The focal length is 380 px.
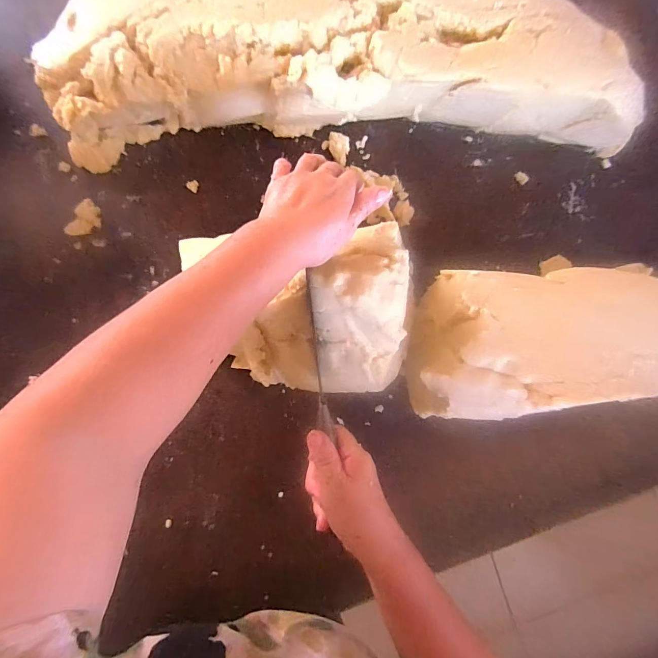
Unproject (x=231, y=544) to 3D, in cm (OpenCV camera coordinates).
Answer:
(-13.3, 29.1, 50.5)

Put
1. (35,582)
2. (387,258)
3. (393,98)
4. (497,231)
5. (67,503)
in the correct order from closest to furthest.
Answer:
(35,582) → (67,503) → (387,258) → (393,98) → (497,231)

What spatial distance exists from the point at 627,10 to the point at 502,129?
0.40m

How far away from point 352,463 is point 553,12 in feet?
2.10

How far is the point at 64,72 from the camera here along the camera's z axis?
0.49m

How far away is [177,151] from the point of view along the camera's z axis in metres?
0.57

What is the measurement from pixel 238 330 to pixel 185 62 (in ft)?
1.27

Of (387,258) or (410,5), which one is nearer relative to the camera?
(387,258)

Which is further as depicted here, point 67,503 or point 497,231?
point 497,231

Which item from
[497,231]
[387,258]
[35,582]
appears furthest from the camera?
[497,231]

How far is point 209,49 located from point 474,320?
0.45 meters

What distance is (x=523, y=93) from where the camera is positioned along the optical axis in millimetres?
500

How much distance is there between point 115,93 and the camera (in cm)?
46.7

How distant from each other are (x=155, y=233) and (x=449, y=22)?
0.50 m

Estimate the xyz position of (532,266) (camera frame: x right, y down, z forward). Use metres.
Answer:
(0.309, -0.096, 0.592)

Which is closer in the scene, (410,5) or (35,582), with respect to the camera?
(35,582)

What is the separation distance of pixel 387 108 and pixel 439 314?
324 mm

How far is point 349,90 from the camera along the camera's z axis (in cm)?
46.6

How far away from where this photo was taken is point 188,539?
19.41 inches

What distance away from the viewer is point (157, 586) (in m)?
0.46

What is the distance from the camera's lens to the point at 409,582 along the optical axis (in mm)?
332

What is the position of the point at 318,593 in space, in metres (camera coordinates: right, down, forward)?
(-0.016, 0.347, 0.498)

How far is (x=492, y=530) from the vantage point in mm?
544
